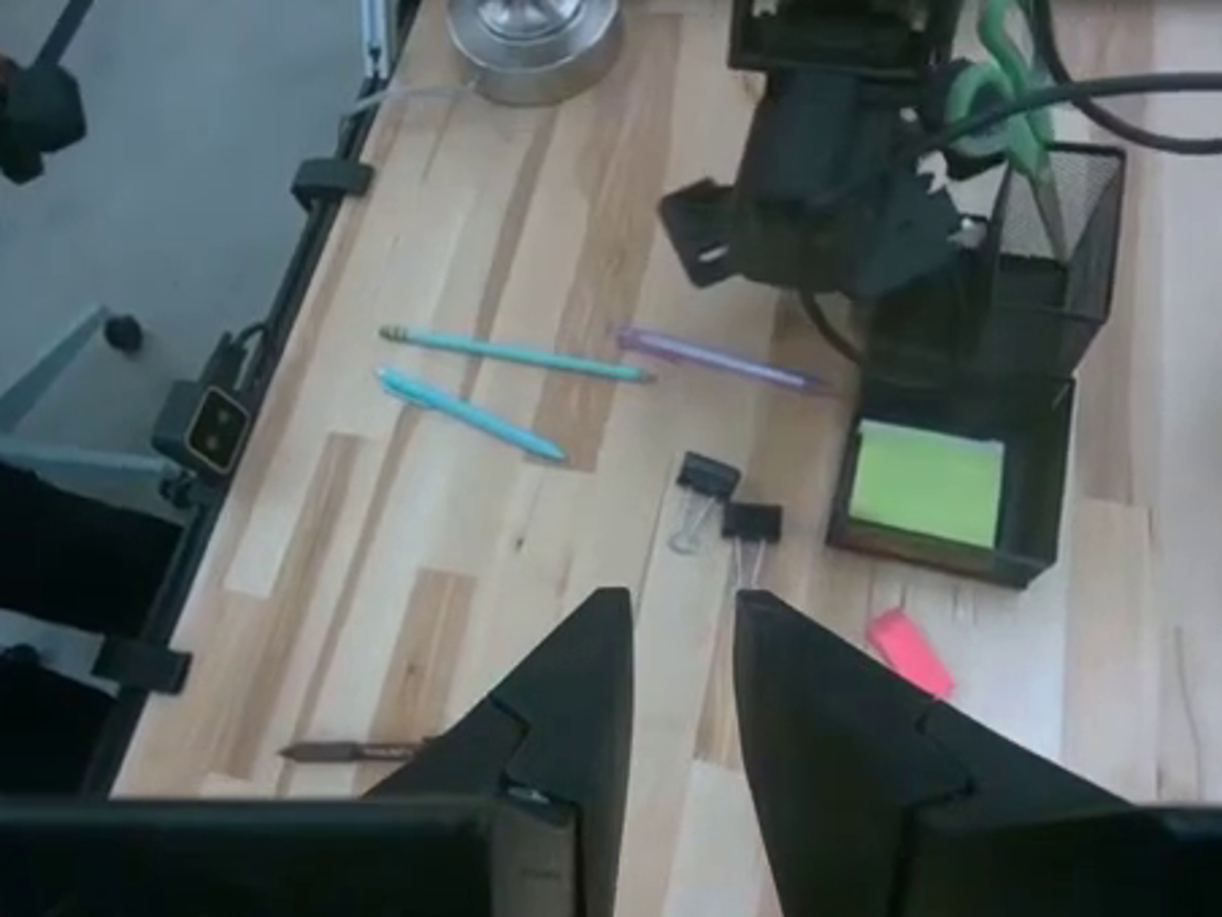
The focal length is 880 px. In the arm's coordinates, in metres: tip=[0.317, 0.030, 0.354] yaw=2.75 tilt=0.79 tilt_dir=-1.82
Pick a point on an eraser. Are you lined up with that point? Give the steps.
Eraser: at (896, 637)
Spot straight below the gripper: (719, 799)
Error right in the picture ~ 0.095 m
Error up in the picture ~ 0.078 m
Picture right, in the arm's axes = (cos(yaw), sin(yaw)) = (cos(2.75), sin(2.75)) = (-0.924, 0.382)
Picture up, in the arm's axes = (-sin(yaw), cos(yaw)) = (-0.382, -0.924)
Move = error right * picture right + error up * picture up = 0.095 * (-0.924, 0.382) + 0.078 * (-0.382, -0.924) = (-0.118, -0.036) m
Target = tip + move = (0.317, 0.030) + (-0.118, -0.036) = (0.199, -0.006) m
Length of the move = sqrt((-0.118)**2 + (-0.036)**2) = 0.123 m
Lined up (within 0.02 m)? 0.123 >= 0.02, so no
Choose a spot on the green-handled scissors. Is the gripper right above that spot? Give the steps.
Green-handled scissors: at (996, 82)
Spot straight below the gripper: (719, 799)
Error right in the picture ~ 0.130 m
Error up in the picture ~ 0.265 m
Picture right, in the arm's axes = (cos(yaw), sin(yaw)) = (cos(2.75), sin(2.75)) = (-0.924, 0.382)
Picture up, in the arm's axes = (-sin(yaw), cos(yaw)) = (-0.382, -0.924)
Move = error right * picture right + error up * picture up = 0.130 * (-0.924, 0.382) + 0.265 * (-0.382, -0.924) = (-0.221, -0.195) m
Target = tip + move = (0.317, 0.030) + (-0.221, -0.195) = (0.096, -0.165) m
Length of the move = sqrt((-0.221)**2 + (-0.195)**2) = 0.295 m
Lined up (within 0.02 m)? 0.295 >= 0.02, so no
